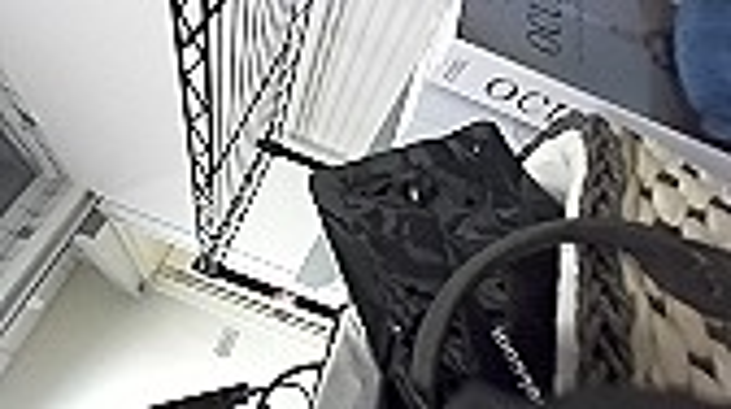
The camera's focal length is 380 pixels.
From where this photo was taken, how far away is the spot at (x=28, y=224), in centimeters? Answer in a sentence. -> The camera is separated from the spot at (x=28, y=224) by 142.7 centimeters.
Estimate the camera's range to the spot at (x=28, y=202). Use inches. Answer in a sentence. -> The spot at (x=28, y=202) lies at roughly 57.2 inches from the camera.
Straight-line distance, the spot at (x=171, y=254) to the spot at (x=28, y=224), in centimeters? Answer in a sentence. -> The actual distance between the spot at (x=171, y=254) and the spot at (x=28, y=224) is close to 130.2 centimeters.
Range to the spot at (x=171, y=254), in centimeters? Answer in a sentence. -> Measured from the camera, the spot at (x=171, y=254) is 269.8 centimeters away.
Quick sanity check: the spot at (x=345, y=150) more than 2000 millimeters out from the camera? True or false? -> False.
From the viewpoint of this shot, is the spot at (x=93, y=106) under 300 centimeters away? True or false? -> True.
